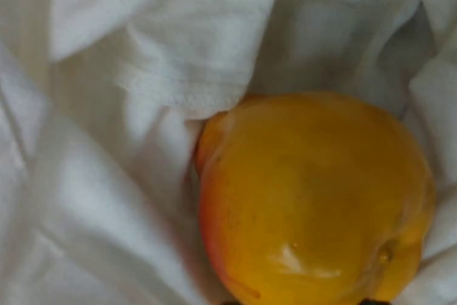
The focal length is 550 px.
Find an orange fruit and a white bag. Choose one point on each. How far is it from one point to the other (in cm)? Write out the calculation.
Orange fruit: pixel (317, 192), depth ~ 15.3 cm
White bag: pixel (70, 73), depth ~ 16.0 cm
Gap in the image plane ~ 7.9 cm
Depth gap = 16.0 - 15.3 = 0.7 cm
Distance = sqrt(gap in the image plane**2 + depth gap**2) = sqrt(7.9**2 + 0.7**2) = 7.9 cm
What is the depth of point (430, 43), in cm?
21.1
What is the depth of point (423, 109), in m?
0.203
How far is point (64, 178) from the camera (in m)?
0.163
